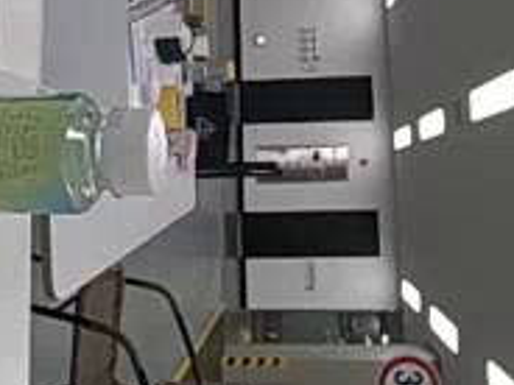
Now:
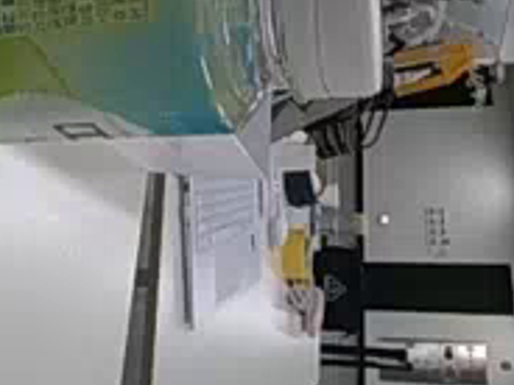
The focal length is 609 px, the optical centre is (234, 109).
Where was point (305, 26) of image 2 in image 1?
[119, 173]
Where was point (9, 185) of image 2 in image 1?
out of view
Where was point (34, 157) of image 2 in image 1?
out of view
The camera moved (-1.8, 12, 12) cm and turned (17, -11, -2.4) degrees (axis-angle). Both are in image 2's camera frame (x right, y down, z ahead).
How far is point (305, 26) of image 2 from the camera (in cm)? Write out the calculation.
In image 1: (119, 173)
Lens distortion: small
Without the rotation = (119, 173) rotated by (-17, 11, 2.4) degrees = (227, 362)
Parallax in y = 362 - 26 = 336 px
Pixels from centre = 362 - 109 = 253 px
Depth = (focal length * move down - pixels from centre * move ahead) / parallax = (609 * 12 - 253 * 12) / 336 = (7308 - 3036) / 336 = 4272 / 336 = 12.7 cm
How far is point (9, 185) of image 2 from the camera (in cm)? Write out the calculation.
In image 1: out of view, so can't triangulate
Depth by eye: about 29.1 cm
